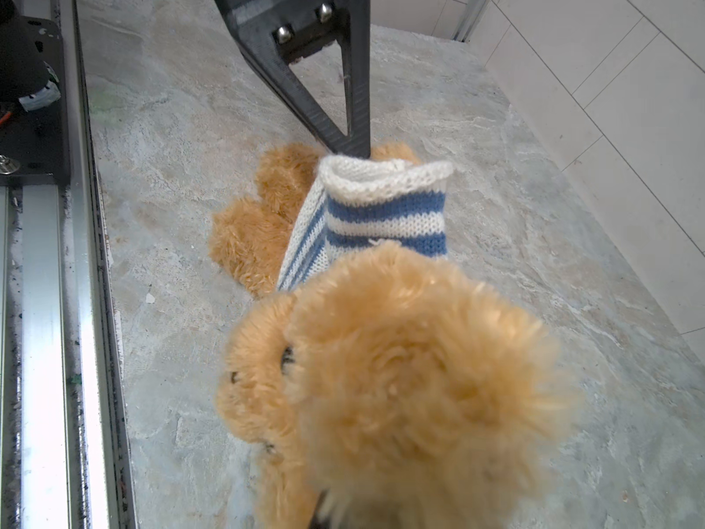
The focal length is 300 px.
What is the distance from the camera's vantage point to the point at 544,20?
60.4 cm

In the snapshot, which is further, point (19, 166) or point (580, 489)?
point (580, 489)

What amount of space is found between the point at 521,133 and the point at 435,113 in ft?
0.676

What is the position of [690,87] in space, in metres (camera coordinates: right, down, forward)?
(0.496, -0.242, 0.448)

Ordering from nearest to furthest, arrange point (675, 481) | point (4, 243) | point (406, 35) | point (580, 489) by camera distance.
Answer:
point (4, 243), point (580, 489), point (675, 481), point (406, 35)

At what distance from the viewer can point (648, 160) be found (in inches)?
19.38

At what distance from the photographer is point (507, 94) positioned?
2.230 feet

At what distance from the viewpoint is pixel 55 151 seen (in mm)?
267

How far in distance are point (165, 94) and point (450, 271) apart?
0.410 meters

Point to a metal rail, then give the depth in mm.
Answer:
(41, 320), 214 mm

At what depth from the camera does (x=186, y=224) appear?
11.19 inches

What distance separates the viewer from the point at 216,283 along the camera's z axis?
26.6cm

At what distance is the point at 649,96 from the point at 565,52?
0.552 ft

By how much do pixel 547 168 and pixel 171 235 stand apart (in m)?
0.625

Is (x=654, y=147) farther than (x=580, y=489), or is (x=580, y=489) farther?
(x=654, y=147)

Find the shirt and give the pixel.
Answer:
(385, 214)

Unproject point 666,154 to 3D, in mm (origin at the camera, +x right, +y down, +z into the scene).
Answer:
(497, -162, 474)

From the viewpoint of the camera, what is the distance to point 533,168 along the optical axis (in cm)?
54.8

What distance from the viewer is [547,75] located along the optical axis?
0.608m
